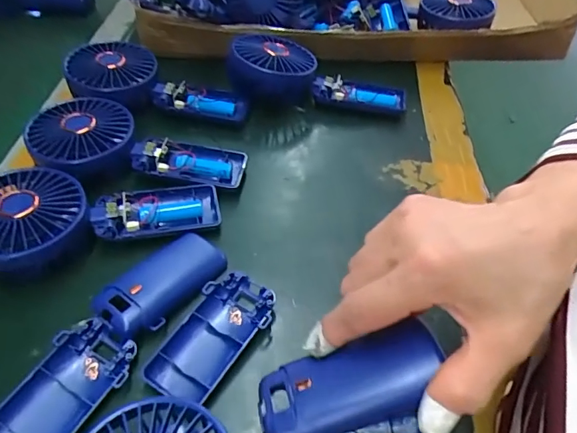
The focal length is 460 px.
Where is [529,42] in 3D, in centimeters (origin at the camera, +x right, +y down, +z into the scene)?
(27.1, -19.6, 52.0)

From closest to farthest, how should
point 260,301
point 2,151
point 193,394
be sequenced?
point 193,394
point 260,301
point 2,151

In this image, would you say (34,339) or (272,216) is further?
(272,216)

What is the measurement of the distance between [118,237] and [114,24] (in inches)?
15.30

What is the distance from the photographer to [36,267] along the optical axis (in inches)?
12.56

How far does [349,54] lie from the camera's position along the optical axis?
1.754 ft

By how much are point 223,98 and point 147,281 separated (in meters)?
0.229

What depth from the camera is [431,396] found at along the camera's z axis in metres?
0.198

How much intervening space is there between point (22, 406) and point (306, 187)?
263 millimetres

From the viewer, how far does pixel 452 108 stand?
48.2cm

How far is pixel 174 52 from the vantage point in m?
0.547

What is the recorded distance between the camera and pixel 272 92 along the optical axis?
472 mm

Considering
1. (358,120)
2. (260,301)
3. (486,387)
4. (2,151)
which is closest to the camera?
(486,387)

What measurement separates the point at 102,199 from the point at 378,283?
25.0cm

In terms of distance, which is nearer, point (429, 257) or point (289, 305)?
point (429, 257)

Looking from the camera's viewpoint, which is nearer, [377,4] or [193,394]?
[193,394]

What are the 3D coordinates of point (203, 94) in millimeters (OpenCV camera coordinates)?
(-87, -124, 472)

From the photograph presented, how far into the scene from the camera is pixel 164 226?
0.363 metres

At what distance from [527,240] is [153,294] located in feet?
0.744

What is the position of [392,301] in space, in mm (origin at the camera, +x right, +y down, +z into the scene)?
(46, 37, 204)

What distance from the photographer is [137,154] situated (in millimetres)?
401

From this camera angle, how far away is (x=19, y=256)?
1.006ft
